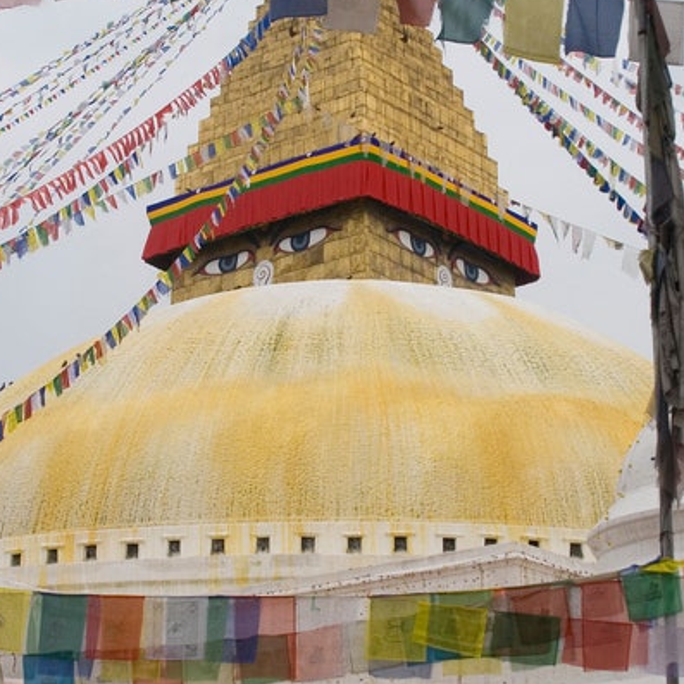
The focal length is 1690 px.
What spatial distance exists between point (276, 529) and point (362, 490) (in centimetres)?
99

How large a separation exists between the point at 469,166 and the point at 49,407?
9982 millimetres

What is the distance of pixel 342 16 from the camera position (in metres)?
9.55

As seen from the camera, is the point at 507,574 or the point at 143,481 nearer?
the point at 507,574

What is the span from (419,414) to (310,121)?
914 centimetres

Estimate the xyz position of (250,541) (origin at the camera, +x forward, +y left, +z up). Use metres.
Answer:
(17.51, 0.94, -2.06)

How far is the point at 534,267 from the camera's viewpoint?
27.7 m

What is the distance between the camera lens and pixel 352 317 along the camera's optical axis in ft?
68.3

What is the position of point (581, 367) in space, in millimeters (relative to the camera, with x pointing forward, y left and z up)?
(20518, -2884, -310)

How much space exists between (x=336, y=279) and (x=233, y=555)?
6.95m

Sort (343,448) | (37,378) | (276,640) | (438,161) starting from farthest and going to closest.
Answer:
(438,161)
(37,378)
(343,448)
(276,640)

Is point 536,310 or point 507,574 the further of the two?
point 536,310

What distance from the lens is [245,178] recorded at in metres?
14.3

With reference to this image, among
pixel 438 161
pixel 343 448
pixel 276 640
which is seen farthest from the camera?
pixel 438 161

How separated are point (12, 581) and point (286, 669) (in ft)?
31.3

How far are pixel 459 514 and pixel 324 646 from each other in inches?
352

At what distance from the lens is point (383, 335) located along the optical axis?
20.4 metres

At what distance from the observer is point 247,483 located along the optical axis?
17.9 m

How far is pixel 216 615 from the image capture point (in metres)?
8.66

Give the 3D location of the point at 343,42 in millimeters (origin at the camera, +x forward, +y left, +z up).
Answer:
(27113, -29, 4813)

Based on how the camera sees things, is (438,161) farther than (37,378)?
Yes

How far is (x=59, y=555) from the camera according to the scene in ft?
59.4

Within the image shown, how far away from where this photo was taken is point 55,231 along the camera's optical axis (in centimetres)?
1243
